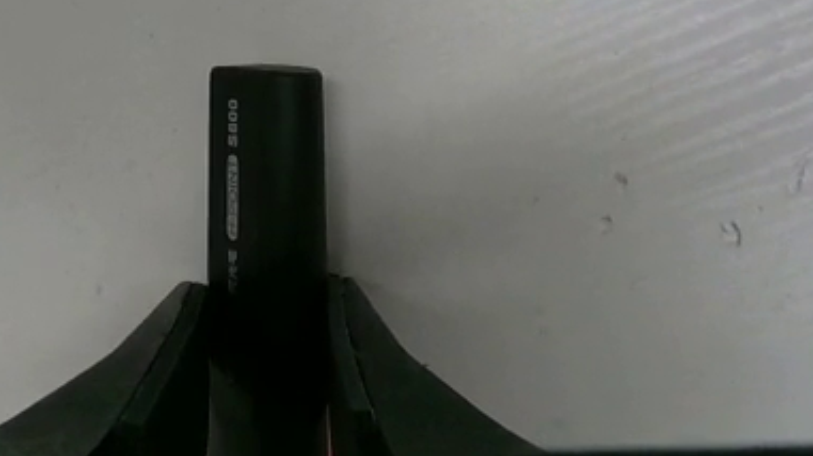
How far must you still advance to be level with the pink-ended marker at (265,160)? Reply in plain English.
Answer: The remaining forward travel before the fingers are even with the pink-ended marker at (265,160) is 0.008 m.
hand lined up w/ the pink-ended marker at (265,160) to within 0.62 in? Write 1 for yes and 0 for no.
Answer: 0
